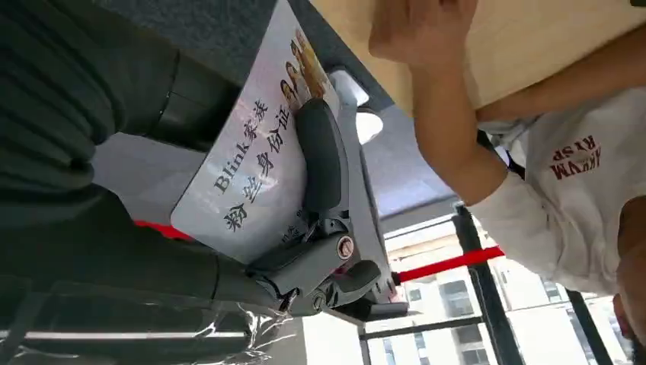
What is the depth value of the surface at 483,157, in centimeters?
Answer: Measured from the camera, the surface at 483,157 is 54 cm away.
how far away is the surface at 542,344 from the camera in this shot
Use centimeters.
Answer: Seen from the camera, the surface at 542,344 lies at a depth of 245 cm.
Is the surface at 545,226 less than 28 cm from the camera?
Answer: no
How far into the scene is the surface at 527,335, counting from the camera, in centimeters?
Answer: Relative to the camera, the surface at 527,335 sits at a depth of 252 cm.
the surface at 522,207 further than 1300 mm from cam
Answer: no
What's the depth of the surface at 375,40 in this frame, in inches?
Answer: The z-distance from the camera to the surface at 375,40 is 15 in.
